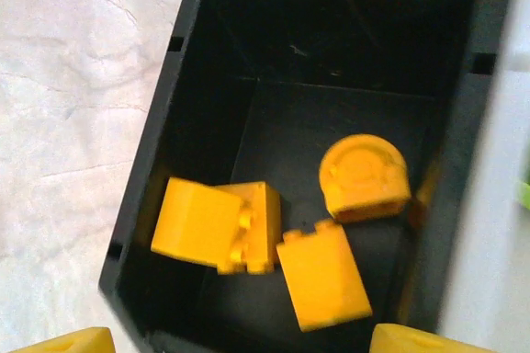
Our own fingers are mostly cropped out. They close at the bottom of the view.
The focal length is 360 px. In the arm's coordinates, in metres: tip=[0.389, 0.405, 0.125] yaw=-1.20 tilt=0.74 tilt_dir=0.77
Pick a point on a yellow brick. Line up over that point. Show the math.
Yellow brick: pixel (326, 290)
Spot straight below the gripper: (295, 320)
Offset right in the image ~ 0.015 m
Offset up in the image ~ 0.013 m
Image right, in the arm's axes = (cos(yaw), sin(yaw)) = (cos(-1.20), sin(-1.20)) = (0.362, -0.932)
Image up, in the arm's axes = (-sin(yaw), cos(yaw)) = (0.932, 0.362)
Move = offset right * image right + offset up * image up = 0.015 * (0.362, -0.932) + 0.013 * (0.932, 0.362) = (0.018, -0.009) m
Target = tip + move = (0.389, 0.405) + (0.018, -0.009) = (0.407, 0.396) m
Length of the move = sqrt(0.018**2 + (-0.009)**2) = 0.02012 m
Already lined up (within 0.02 m)? 0.02012 >= 0.02, so no
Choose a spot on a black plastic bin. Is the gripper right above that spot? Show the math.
Black plastic bin: pixel (273, 74)
Spot straight below the gripper: (295, 320)
Offset right in the image ~ -0.011 m
Offset up in the image ~ 0.133 m
Image right, in the arm's axes = (cos(yaw), sin(yaw)) = (cos(-1.20), sin(-1.20)) = (0.362, -0.932)
Image up, in the arm's axes = (-sin(yaw), cos(yaw)) = (0.932, 0.362)
Move = offset right * image right + offset up * image up = -0.011 * (0.362, -0.932) + 0.133 * (0.932, 0.362) = (0.120, 0.058) m
Target = tip + move = (0.389, 0.405) + (0.120, 0.058) = (0.509, 0.463) m
Length of the move = sqrt(0.120**2 + 0.058**2) = 0.133 m
Lined up (within 0.02 m)? 0.133 >= 0.02, so no
